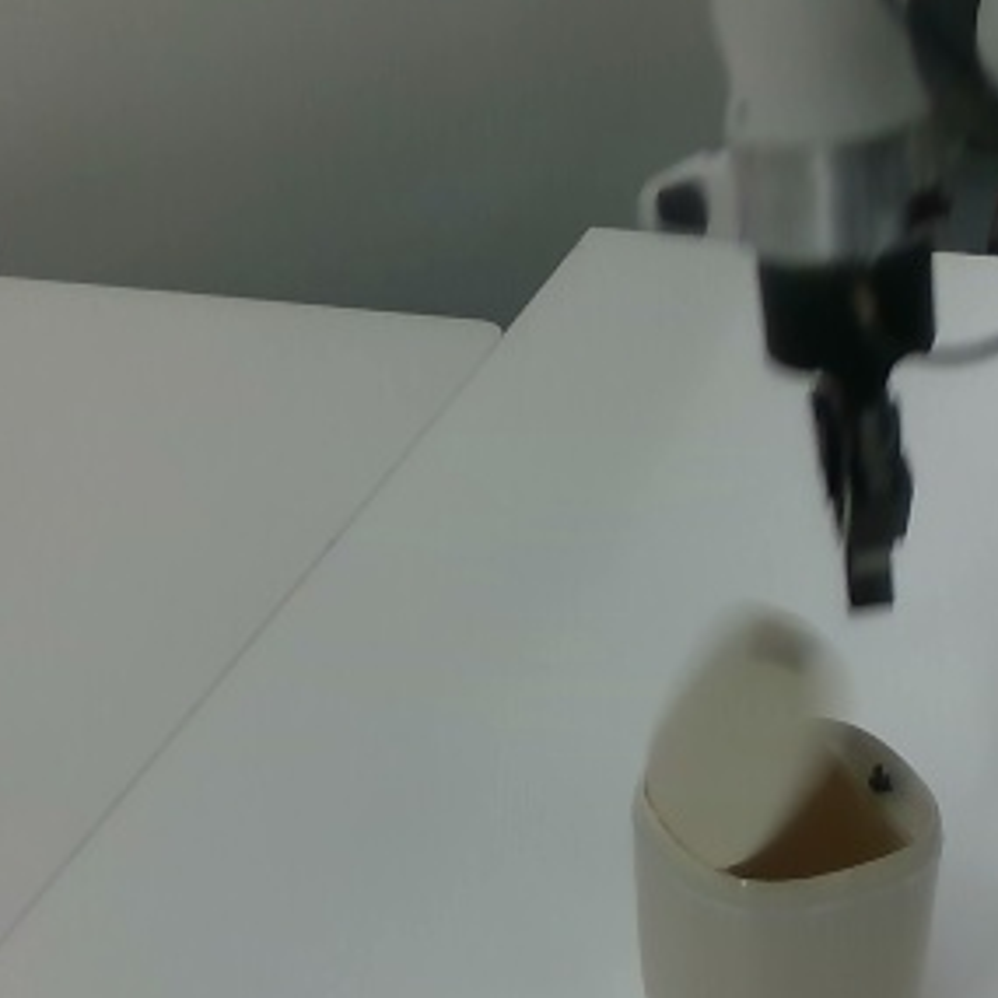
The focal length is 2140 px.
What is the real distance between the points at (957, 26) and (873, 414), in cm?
20.0
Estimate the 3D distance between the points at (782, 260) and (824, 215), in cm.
5.4
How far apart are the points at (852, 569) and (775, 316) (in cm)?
13.3
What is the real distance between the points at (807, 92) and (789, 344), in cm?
10.9
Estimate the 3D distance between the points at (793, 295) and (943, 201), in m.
0.071
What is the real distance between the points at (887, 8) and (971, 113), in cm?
8.4
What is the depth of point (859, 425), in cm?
91.1
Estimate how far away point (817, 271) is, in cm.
90.2
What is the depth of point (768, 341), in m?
0.919
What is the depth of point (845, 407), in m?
0.908
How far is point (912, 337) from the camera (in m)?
0.899
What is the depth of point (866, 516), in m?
0.919
